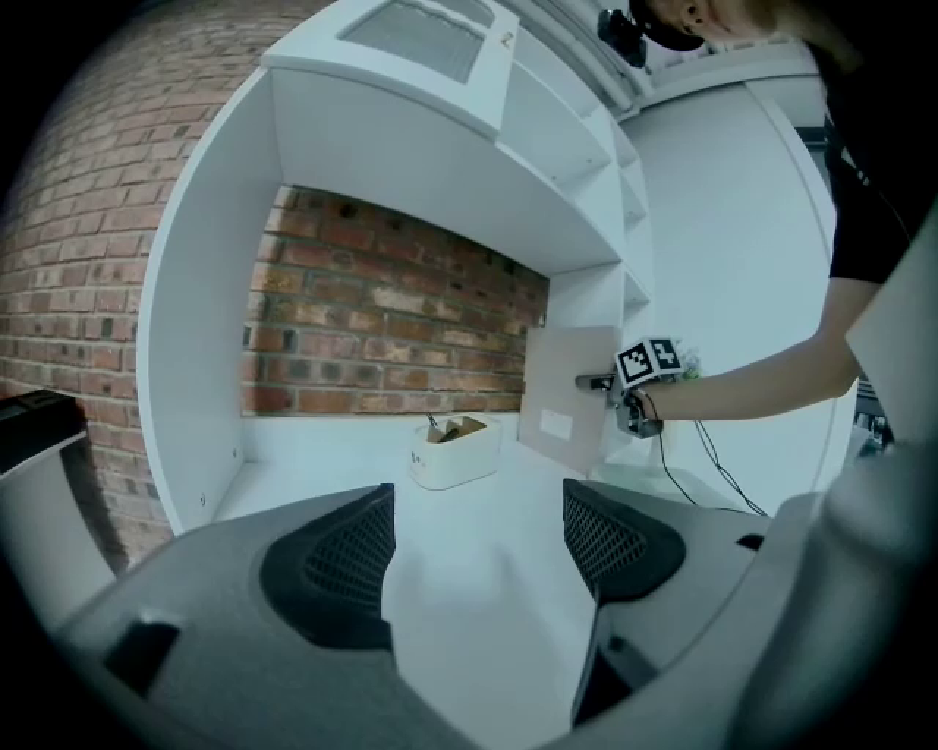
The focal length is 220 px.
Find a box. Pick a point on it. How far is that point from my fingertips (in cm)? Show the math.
Where the fingertips would meet: at (490, 477), depth ≈ 11.0 cm
Box: at (463, 459), depth ≈ 36.3 cm
Forward = object depth - fingertip depth = 36.3 - 11.0 = 25.3 cm
Right of the fingertips ≈ -2.7 cm
Down from the fingertips ≈ 8.9 cm
Straight-line distance = sqrt(forward^2 + right^2 + down^2) = sqrt(25.3^2 + (-2.7)^2 + 8.9^2) = 27.0 cm
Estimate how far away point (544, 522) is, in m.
0.29
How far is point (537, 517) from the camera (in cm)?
30.2
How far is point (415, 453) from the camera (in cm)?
35.4
